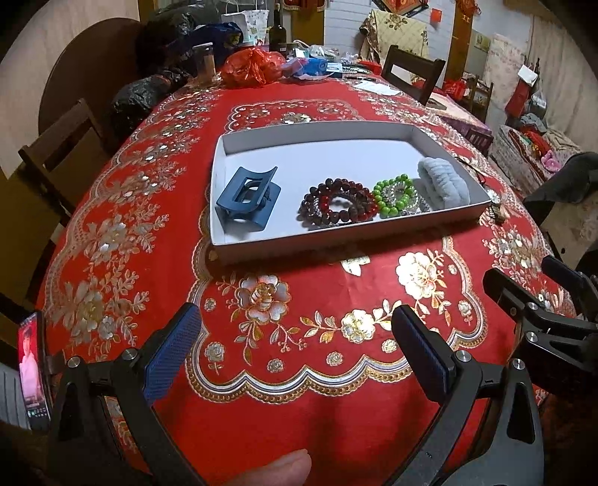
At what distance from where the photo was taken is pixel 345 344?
16.6 centimetres

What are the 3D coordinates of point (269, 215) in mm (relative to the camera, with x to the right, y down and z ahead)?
(-27, -32, 241)

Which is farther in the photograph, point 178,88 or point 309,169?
point 178,88

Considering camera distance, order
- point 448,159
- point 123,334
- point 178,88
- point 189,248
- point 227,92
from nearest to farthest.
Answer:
point 123,334
point 189,248
point 448,159
point 227,92
point 178,88

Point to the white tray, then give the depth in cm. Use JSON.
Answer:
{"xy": [444, 221], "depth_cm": 22.6}

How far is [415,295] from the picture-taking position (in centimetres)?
18.9

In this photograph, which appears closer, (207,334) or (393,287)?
(207,334)

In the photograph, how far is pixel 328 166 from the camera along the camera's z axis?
0.979 feet

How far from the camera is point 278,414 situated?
13.4 cm

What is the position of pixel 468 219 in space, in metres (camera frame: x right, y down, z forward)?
(0.233, -0.035, 0.246)

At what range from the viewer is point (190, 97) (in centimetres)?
57.4

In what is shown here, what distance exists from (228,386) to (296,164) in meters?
0.272

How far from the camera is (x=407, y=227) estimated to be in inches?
8.63

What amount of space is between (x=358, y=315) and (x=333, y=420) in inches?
3.49

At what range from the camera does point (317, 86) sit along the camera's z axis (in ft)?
1.883

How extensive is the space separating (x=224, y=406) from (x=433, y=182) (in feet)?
1.062

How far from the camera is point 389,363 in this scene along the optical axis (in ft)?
0.506
